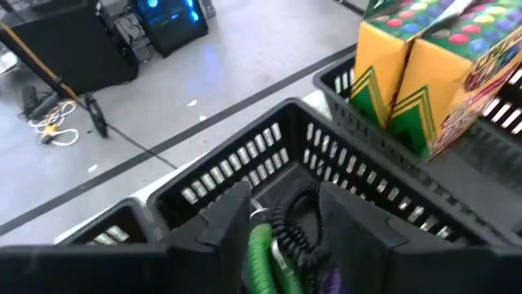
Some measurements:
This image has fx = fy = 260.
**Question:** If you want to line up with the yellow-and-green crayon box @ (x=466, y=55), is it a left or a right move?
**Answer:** right

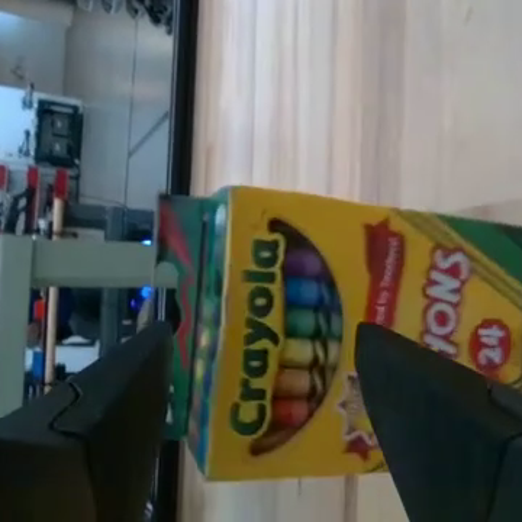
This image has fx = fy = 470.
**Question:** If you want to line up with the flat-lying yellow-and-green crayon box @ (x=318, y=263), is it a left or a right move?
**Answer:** right

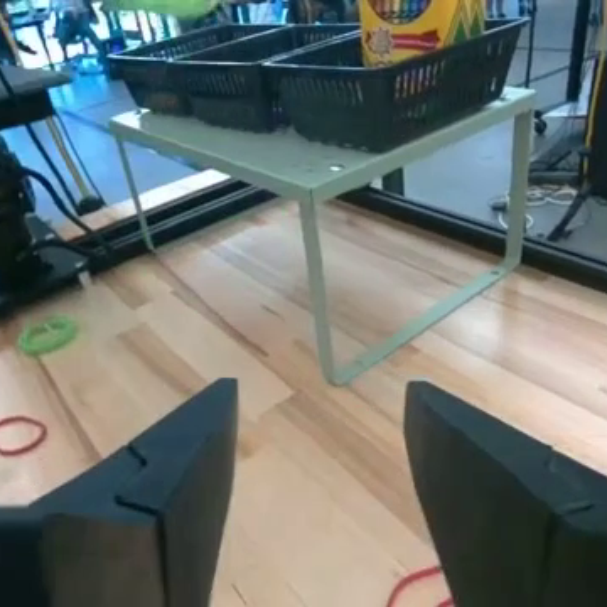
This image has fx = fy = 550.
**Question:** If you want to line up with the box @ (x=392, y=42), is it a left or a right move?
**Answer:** right

